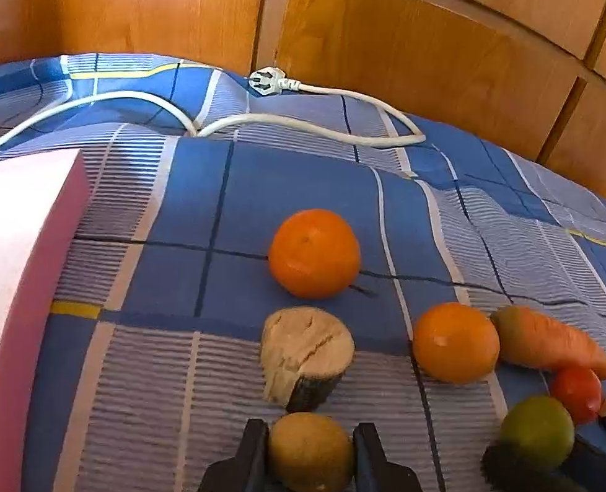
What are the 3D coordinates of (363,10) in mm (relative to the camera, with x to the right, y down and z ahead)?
(60, -254, 342)

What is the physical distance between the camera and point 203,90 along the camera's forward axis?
32.9 cm

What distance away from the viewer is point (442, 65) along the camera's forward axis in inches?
15.00

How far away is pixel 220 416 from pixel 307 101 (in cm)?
29.6

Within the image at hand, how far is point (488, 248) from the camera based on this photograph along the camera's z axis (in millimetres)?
238

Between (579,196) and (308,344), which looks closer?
(308,344)

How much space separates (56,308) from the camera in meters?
0.134

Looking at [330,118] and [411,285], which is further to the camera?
[330,118]

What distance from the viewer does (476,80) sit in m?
0.390

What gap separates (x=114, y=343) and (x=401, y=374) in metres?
0.116

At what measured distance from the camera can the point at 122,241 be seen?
0.173 metres

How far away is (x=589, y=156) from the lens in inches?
17.40

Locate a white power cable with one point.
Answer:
(250, 118)

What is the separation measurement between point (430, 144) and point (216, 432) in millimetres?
298

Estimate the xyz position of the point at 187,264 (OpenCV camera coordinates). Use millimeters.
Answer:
(-53, 7, 170)

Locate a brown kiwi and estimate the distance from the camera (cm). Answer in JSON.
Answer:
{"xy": [311, 461], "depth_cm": 9.3}

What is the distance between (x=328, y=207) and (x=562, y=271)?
19.1cm

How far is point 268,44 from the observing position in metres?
0.367

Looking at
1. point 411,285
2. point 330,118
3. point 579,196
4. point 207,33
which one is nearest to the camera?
point 411,285
